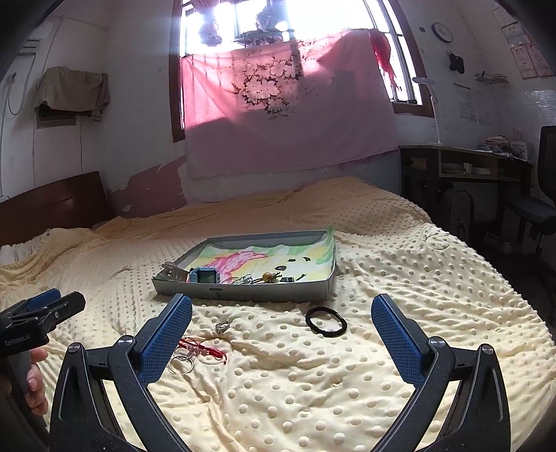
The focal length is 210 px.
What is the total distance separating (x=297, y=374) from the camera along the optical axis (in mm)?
181

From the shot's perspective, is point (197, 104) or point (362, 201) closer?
point (362, 201)

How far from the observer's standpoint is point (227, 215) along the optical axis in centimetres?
111.2

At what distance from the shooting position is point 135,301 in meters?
0.34

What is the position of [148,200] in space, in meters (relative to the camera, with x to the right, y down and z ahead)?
(-1.005, -0.261, 1.398)

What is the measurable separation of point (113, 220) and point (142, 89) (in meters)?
1.01

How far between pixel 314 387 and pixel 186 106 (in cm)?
153.7

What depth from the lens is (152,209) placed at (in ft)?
4.66

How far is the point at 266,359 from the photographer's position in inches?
7.99

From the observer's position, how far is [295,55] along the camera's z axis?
0.96m

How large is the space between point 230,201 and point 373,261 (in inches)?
40.56

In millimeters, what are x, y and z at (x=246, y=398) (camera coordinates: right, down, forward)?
(-32, 158, 160)

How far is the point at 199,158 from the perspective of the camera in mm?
1231

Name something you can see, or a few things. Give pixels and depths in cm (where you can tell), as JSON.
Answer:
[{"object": "pale yellow dotted blanket", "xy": [399, 278], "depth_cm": 29.5}, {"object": "window", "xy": [295, 21]}, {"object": "dark desk", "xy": [466, 167]}]

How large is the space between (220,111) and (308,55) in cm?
65.9

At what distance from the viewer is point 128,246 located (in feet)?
2.21

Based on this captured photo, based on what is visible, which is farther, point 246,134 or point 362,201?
point 246,134

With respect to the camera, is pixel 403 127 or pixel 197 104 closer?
pixel 403 127
